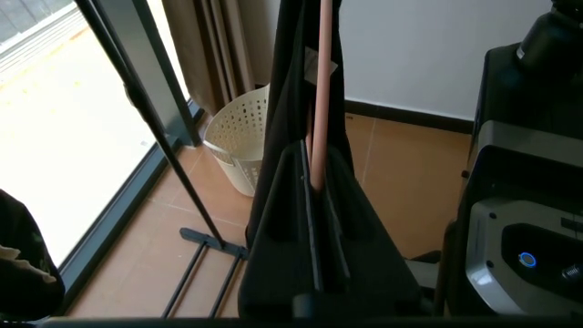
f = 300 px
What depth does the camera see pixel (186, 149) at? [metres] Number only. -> 1.638
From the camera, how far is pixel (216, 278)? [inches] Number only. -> 46.9
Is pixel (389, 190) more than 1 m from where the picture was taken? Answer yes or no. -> yes
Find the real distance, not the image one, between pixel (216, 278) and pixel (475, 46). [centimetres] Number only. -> 142.9
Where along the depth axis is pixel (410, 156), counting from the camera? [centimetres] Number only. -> 149.2
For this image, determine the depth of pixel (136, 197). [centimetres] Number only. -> 141.3
